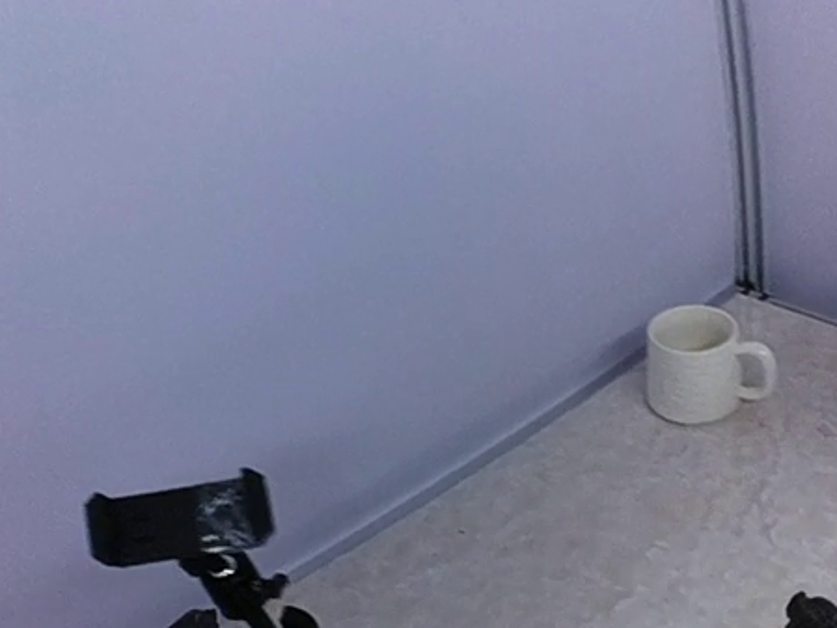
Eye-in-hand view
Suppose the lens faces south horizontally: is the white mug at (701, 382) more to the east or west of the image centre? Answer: West.
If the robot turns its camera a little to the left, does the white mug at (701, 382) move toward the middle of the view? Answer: No.
